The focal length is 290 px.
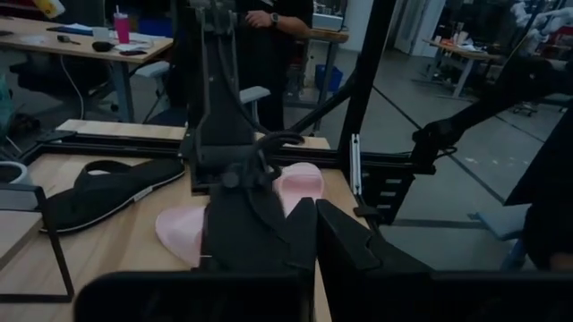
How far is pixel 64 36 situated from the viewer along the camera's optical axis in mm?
1910

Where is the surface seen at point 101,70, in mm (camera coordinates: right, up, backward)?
(-1472, 738, -2260)

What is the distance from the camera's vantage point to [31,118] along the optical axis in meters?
2.315

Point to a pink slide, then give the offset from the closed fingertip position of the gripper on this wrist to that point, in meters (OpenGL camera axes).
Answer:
(301, 182), offset (0.019, -0.024, -0.547)

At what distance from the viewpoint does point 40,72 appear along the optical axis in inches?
82.50

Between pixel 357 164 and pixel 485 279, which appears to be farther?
pixel 357 164

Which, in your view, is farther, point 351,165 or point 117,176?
point 351,165

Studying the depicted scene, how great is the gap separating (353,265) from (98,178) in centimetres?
58.3

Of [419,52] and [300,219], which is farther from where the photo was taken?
[419,52]

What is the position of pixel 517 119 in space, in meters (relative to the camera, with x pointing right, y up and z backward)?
(3.861, 0.750, -4.840)

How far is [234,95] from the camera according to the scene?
32.5cm

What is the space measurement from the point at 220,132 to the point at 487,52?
17.954ft

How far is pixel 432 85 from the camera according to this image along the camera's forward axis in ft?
17.512

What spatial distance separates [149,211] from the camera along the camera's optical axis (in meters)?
0.555

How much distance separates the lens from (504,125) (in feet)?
14.668

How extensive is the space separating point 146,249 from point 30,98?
2811 mm

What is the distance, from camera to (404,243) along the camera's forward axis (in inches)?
75.09

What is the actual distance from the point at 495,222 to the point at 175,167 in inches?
38.53
